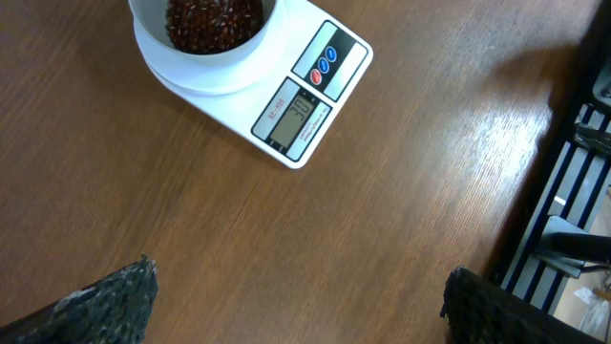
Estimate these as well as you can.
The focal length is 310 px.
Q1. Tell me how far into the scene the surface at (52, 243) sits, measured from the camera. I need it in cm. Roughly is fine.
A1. 30

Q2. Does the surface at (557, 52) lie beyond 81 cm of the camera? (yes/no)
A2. no

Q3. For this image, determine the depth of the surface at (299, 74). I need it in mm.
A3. 310

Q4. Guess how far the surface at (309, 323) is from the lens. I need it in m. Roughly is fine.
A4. 0.31

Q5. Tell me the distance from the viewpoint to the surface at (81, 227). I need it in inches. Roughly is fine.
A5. 12

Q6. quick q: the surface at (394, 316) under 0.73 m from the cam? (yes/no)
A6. yes

